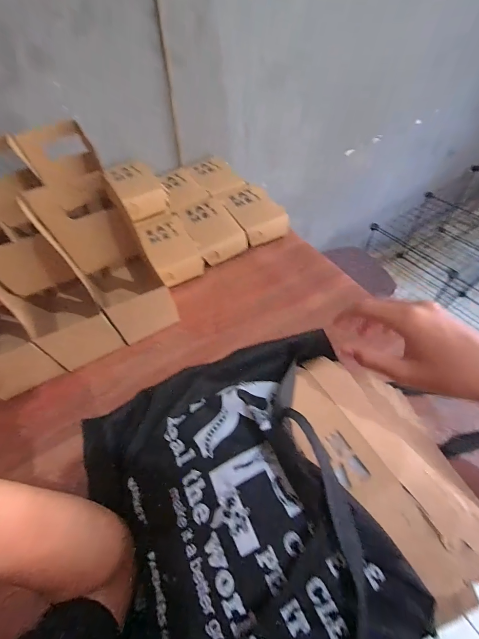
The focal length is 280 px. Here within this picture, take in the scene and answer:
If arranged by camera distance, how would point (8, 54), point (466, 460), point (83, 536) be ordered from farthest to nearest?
point (8, 54), point (466, 460), point (83, 536)

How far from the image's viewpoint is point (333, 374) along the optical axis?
0.360m

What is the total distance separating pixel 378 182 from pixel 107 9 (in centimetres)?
100.8

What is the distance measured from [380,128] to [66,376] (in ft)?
4.023

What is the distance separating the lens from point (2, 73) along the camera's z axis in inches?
18.16

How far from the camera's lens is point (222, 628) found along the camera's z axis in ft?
0.722

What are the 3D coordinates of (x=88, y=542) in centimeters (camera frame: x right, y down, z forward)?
(-12.1, 17.9, 22.8)

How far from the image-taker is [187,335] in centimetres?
46.9

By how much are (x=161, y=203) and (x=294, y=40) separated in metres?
0.471

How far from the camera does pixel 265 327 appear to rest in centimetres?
47.9

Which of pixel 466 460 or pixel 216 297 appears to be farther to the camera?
pixel 216 297

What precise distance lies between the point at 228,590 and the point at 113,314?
1.093 feet

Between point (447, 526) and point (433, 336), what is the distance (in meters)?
0.187

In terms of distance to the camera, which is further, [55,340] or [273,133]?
[273,133]

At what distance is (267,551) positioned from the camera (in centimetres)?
23.7

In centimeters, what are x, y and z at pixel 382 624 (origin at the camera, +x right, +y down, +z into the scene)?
(11.2, 23.9, 22.3)

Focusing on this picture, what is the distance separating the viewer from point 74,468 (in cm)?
38.3

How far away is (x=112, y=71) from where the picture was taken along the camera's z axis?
54.5 cm

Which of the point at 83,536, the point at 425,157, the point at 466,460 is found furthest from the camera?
the point at 425,157

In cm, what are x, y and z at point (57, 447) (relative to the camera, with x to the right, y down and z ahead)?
(-24.9, 17.5, 38.8)

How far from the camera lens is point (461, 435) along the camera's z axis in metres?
0.337

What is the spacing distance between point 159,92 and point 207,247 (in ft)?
1.308
